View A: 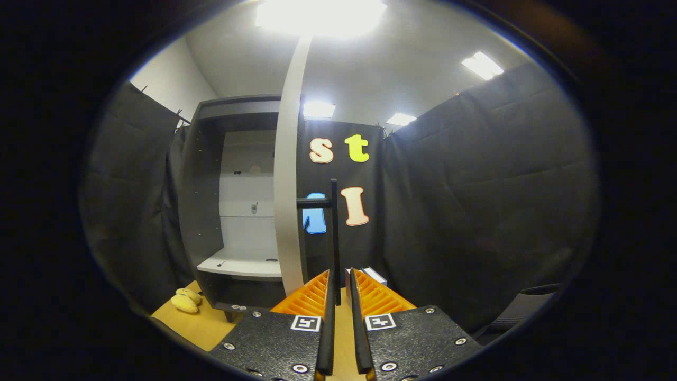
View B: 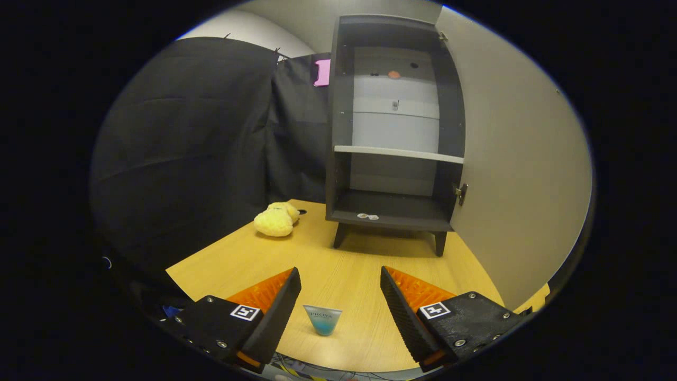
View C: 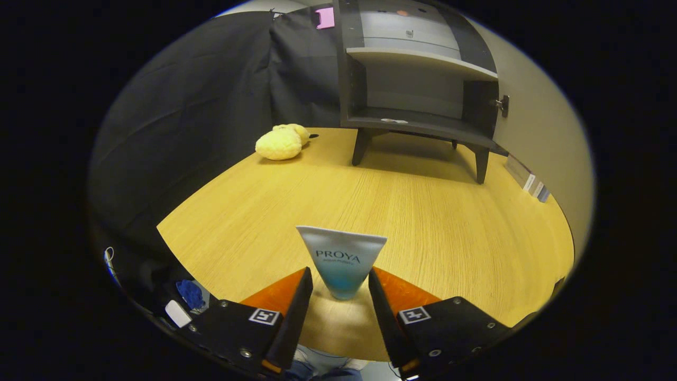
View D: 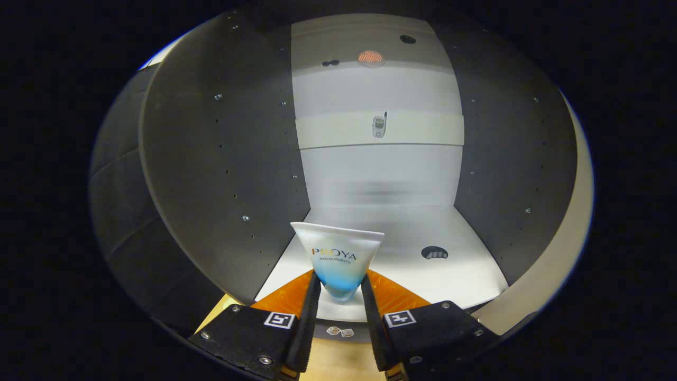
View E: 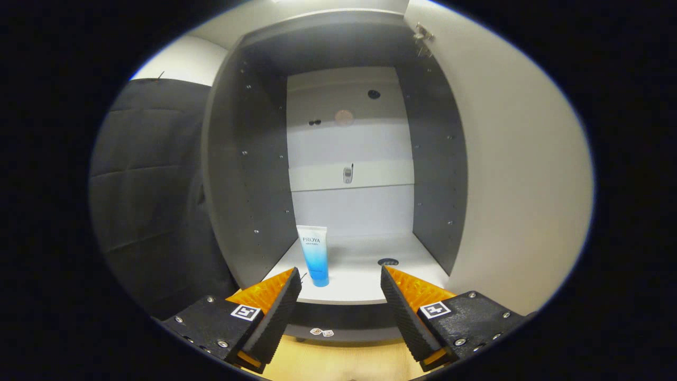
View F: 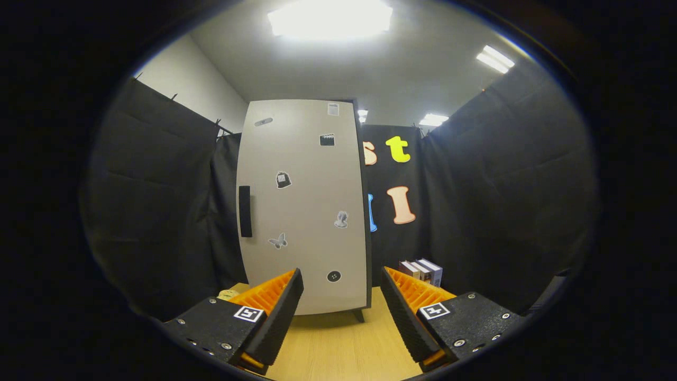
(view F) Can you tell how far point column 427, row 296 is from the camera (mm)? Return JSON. {"answer_mm": 86}
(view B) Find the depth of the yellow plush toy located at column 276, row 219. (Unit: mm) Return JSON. {"answer_mm": 465}
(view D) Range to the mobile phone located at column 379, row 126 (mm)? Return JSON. {"answer_mm": 308}
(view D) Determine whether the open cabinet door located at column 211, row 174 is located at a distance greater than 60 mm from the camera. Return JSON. {"answer": true}
